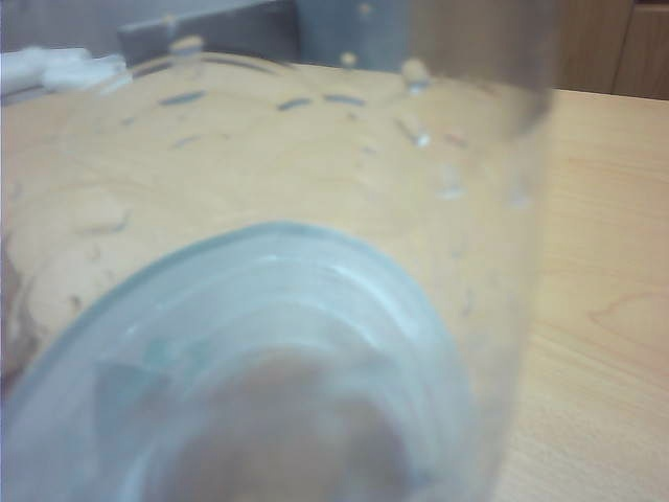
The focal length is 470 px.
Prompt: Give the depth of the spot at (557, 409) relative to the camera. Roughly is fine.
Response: Close to 202 mm.

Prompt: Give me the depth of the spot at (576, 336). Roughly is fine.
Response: Depth: 237 mm.

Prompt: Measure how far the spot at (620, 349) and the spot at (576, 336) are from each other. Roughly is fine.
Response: That's roughly 19 mm.

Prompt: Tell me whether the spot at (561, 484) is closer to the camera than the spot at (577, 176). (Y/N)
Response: Y

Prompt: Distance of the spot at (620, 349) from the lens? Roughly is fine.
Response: It's about 228 mm away.

